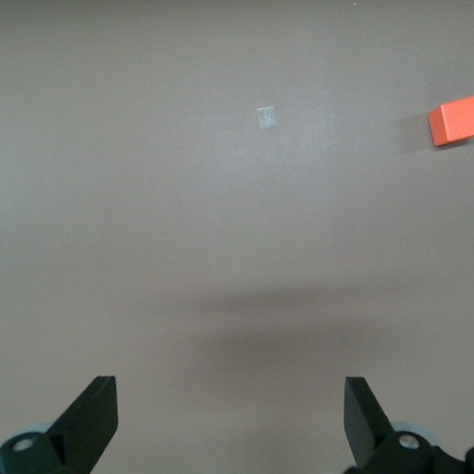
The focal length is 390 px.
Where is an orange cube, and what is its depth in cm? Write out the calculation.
Pixel: (456, 120)
Endpoints: (451, 101), (461, 138)
Apparent span = √((461 - 451)² + (138 - 101)²) = 38 px
Physical span ≈ 5.0 cm
Distance = focal length · physical span / apparent span = 390 · 5.0 / 38 = 51.3 cm
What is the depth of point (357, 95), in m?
0.545
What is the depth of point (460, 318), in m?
0.566
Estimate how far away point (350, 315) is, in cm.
57.7
